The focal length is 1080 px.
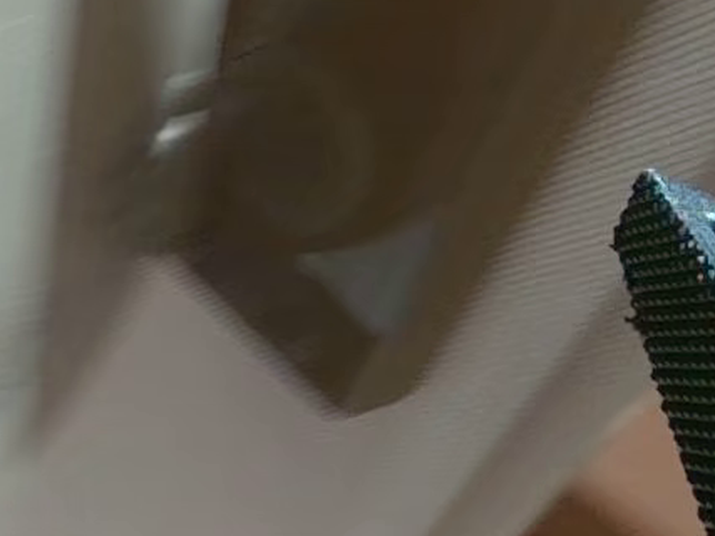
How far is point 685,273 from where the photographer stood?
11.9 cm

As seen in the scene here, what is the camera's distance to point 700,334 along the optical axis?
0.377 ft

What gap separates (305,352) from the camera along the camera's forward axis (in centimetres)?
22.7

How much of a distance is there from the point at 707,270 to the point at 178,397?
19.7cm

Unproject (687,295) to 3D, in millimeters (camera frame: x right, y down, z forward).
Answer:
(32, 3, 118)

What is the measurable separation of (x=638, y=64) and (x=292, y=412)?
4.99 inches

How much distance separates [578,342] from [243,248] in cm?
6.6

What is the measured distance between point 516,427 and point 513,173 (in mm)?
62

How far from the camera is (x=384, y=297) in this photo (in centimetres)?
20.7

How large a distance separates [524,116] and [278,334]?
0.258 feet

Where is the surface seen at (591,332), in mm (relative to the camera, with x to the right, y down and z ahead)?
(39, 11, 202)

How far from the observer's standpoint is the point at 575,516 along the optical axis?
682 mm

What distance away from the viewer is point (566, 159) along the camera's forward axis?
0.586 feet

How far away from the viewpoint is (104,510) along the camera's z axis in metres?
0.355

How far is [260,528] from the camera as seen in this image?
0.964 feet

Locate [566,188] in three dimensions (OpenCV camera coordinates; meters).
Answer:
(0.031, -0.013, 0.183)

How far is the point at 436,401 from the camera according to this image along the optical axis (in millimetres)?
227
